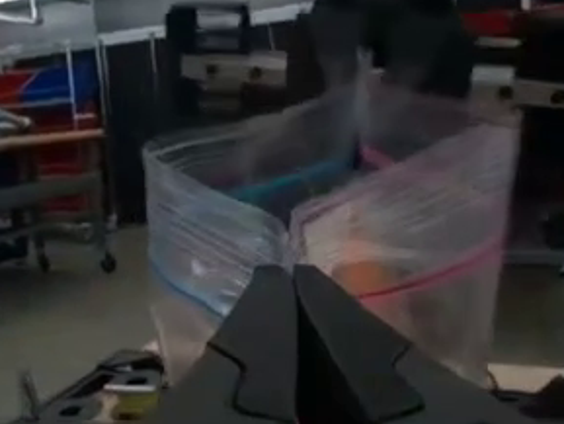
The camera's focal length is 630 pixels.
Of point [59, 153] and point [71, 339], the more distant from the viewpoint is point [59, 153].
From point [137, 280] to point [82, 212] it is 0.65 m.
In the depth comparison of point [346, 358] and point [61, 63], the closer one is point [346, 358].
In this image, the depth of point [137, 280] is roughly 3.91 m.
